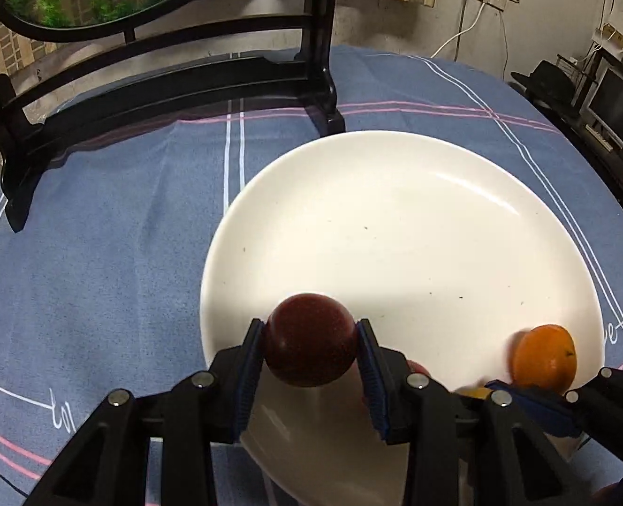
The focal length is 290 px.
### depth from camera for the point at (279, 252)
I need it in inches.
About 6.3 inches

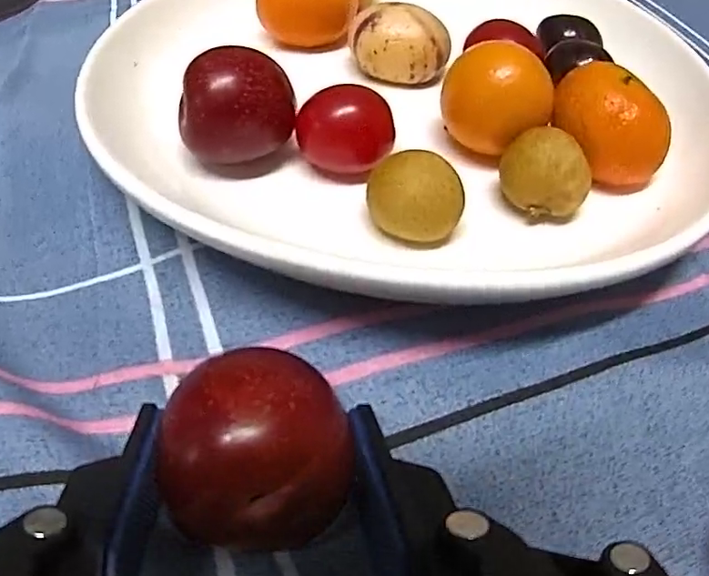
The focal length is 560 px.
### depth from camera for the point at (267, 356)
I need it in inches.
About 4.2 inches

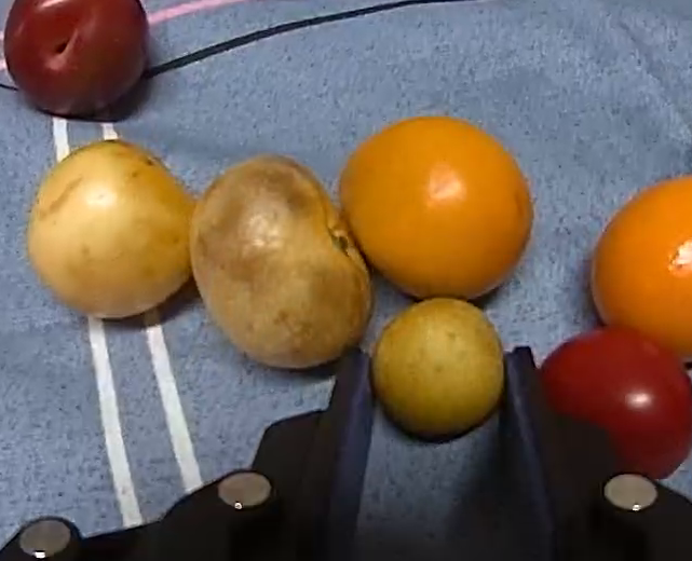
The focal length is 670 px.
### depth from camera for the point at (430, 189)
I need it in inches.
About 4.7 inches

